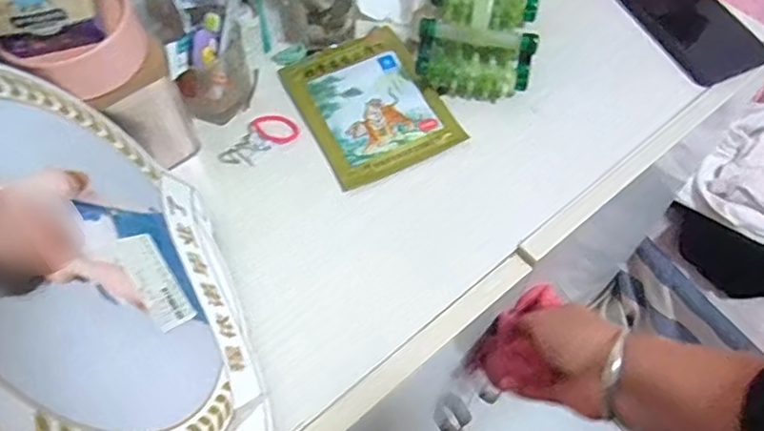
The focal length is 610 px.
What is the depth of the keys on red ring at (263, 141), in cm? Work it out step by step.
Edge pixels: (220, 162), (291, 119)
Actual span: about 6.9 cm
Apparent span = sqrt((291 - 220)^2 + (162 - 119)^2) = 83 px
Depth = focal length * actual span / apparent span = 610 * 6.9 / 83 = 50.7 cm
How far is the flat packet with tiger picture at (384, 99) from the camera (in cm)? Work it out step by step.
Edge pixels: (337, 45), (408, 167)
Actual span: about 12.1 cm
Apparent span = sqrt((408 - 337)^2 + (167 - 45)^2) = 141 px
Depth = focal length * actual span / apparent span = 610 * 12.1 / 141 = 52.3 cm
